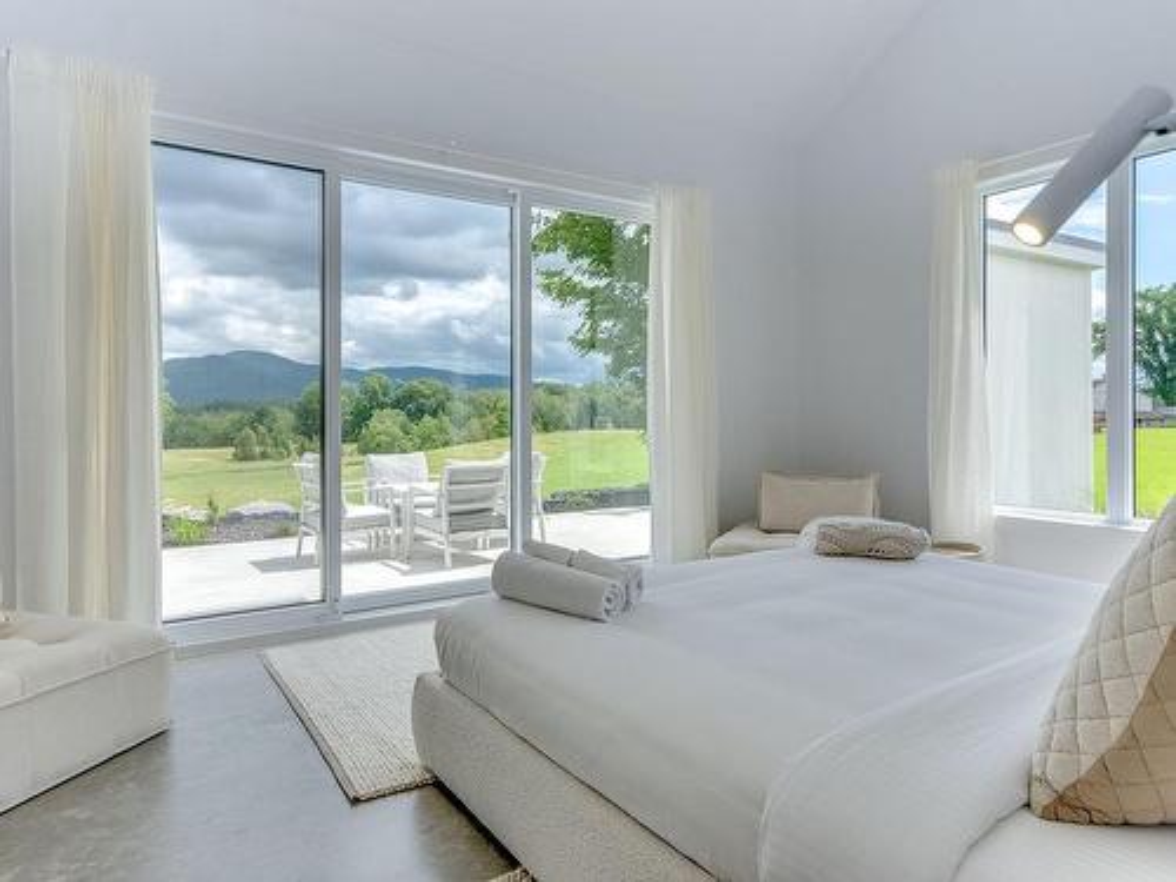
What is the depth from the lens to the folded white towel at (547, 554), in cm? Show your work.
Edge pixels: (523, 545), (571, 557)
Actual span parallel to the image plane ≈ 14.2 cm
Apparent span = √((571 - 523)² + (557 - 545)²) = 49 px
Focal length ≈ 780 px
Depth = focal length · actual span / apparent span = 780 · 14.2 / 49 = 226.0 cm
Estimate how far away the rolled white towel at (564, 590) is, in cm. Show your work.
Edge pixels: (491, 570), (622, 606)
Actual span parallel to the image plane ≈ 34.7 cm
Apparent span = √((622 - 491)² + (606 - 570)²) = 136 px
Depth = focal length · actual span / apparent span = 780 · 34.7 / 136 = 199.0 cm
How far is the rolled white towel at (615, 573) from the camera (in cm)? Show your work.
Edge pixels: (574, 550), (637, 601)
Actual span parallel to the image plane ≈ 21.1 cm
Apparent span = √((637 - 574)² + (601 - 550)²) = 81 px
Depth = focal length · actual span / apparent span = 780 · 21.1 / 81 = 203.2 cm
